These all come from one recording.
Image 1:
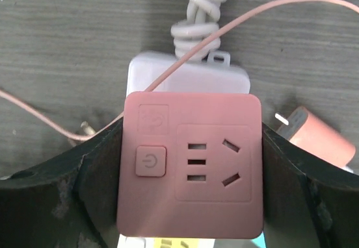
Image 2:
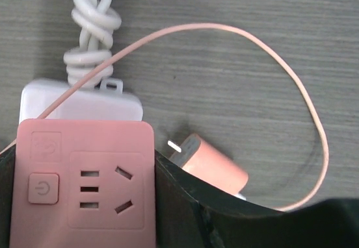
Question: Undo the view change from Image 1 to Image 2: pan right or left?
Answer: left

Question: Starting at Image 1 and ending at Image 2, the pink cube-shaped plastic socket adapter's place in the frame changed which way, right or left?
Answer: left

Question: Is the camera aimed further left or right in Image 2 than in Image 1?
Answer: right

